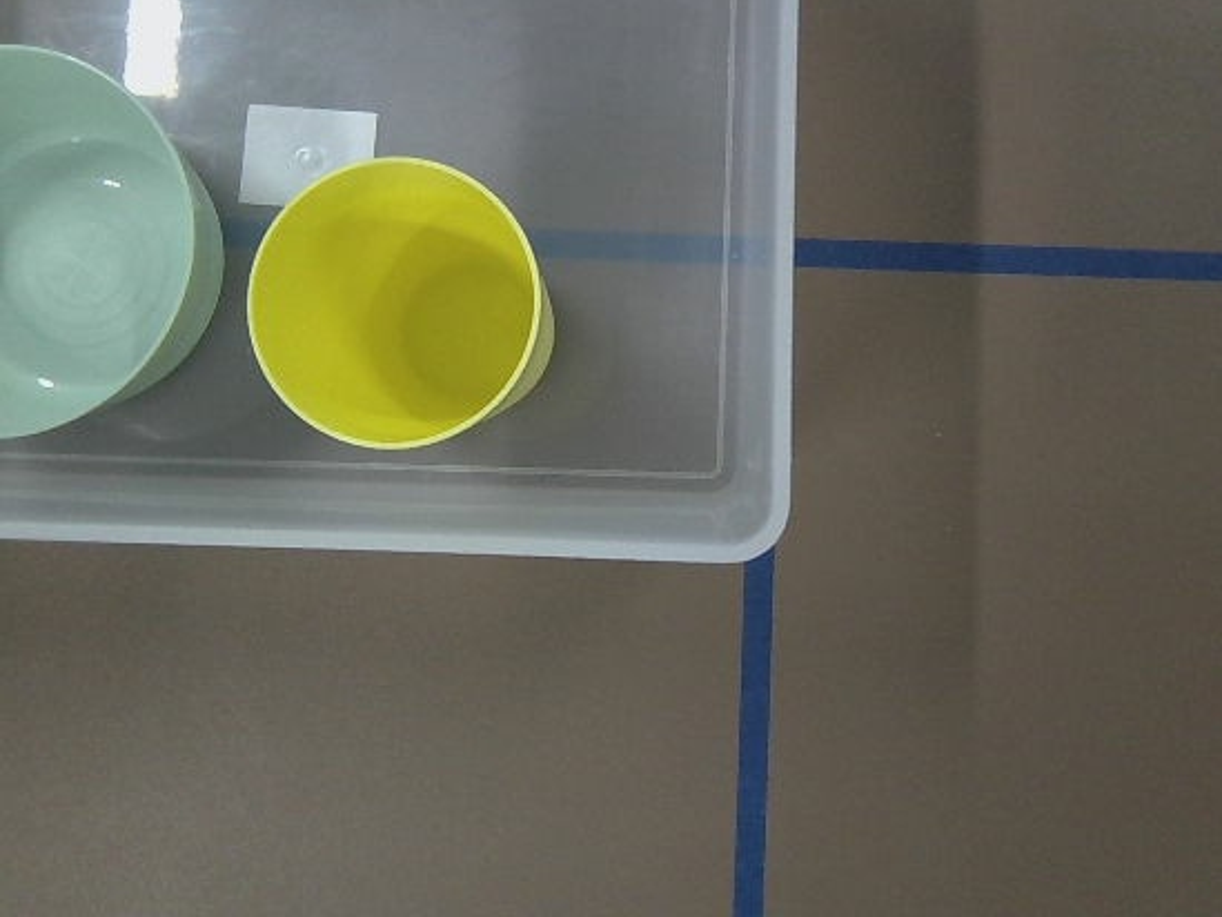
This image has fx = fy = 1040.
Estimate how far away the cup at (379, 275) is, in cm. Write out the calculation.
True size ~ 9.1 cm
Opposite edges: (329, 174), (459, 435)
Size in the image = sqrt((459 - 329)**2 + (435 - 174)**2) = 292 px
Distance from the camera = focal length * true size / size in the image = 1040 * 9.1 / 292 = 32.4 cm
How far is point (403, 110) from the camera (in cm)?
35.7
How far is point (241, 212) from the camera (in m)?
0.355
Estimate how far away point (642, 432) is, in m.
0.352
